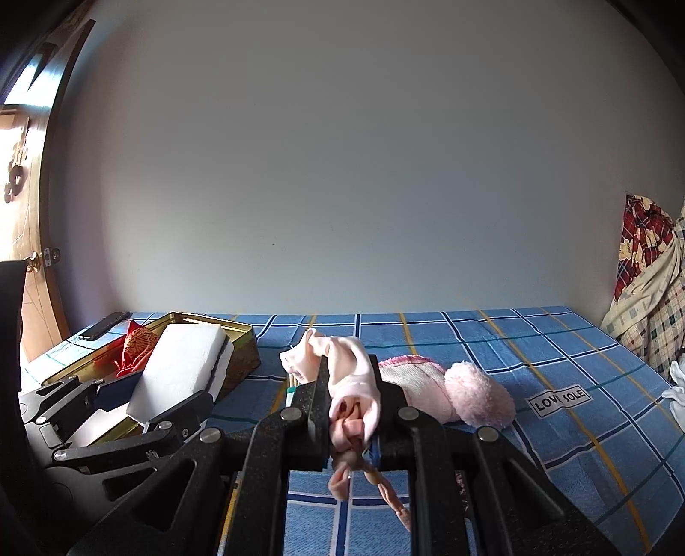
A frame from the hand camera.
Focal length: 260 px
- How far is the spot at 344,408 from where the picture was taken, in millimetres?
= 84
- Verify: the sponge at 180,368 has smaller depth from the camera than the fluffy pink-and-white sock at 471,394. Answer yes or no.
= Yes.
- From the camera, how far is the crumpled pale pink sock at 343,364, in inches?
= 4.0
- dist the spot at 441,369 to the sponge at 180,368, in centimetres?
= 24.4
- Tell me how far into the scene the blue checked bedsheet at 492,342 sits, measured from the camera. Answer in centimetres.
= 34.4
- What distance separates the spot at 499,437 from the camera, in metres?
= 0.062
